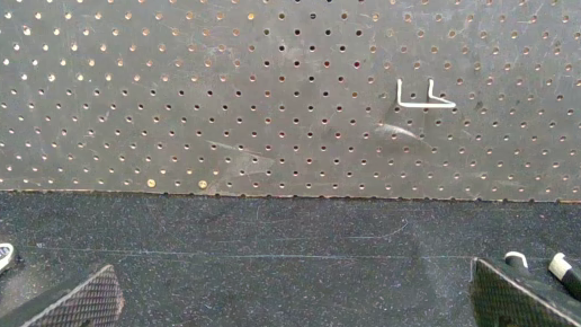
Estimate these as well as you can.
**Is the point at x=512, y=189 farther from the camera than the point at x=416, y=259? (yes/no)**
Yes

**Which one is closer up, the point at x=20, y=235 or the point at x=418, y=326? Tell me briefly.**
The point at x=418, y=326, by the look of it.

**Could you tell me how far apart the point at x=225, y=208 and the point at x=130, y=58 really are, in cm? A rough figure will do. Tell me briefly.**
Roughly 16cm.

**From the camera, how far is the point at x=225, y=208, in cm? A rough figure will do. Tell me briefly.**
That's 36cm.

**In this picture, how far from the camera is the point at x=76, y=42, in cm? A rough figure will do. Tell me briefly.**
About 31cm from the camera.

